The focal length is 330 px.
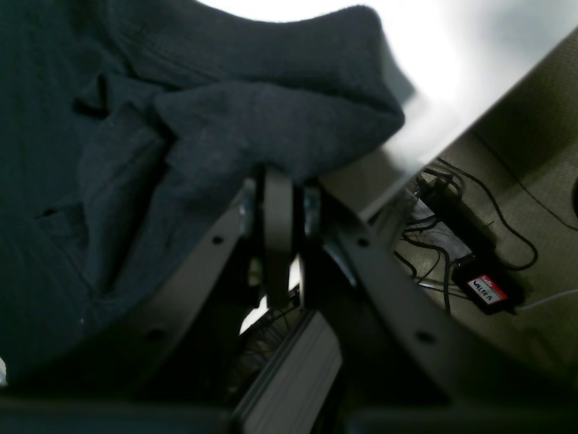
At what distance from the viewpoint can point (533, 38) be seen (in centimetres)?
9.1

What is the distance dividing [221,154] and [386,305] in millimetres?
91

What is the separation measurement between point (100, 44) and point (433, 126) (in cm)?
15.3

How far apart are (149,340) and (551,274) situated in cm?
98.0

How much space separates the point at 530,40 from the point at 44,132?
244 millimetres

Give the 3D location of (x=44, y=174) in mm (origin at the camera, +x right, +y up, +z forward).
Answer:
(-162, 28, 217)

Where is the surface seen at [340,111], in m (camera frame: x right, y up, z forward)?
(0.017, 0.034, 0.108)

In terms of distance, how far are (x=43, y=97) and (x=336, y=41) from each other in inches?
6.98

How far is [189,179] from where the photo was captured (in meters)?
0.14

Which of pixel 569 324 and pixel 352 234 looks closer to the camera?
pixel 352 234

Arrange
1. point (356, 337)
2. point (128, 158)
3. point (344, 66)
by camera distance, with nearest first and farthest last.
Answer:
1. point (356, 337)
2. point (344, 66)
3. point (128, 158)

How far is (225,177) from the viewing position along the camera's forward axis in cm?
13.3

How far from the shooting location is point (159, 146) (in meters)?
0.15

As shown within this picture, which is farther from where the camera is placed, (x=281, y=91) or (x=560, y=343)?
(x=560, y=343)

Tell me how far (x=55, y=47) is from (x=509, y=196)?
0.86m

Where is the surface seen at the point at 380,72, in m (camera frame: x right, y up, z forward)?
(0.030, 0.047, 0.106)

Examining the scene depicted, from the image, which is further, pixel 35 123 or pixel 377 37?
pixel 35 123

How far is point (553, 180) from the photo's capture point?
2.315ft

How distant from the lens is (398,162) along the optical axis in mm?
118

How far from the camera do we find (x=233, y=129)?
0.412 ft

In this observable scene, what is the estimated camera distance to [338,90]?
0.11m

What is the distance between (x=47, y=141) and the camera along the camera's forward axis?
0.20m

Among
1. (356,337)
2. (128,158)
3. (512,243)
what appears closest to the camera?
(356,337)
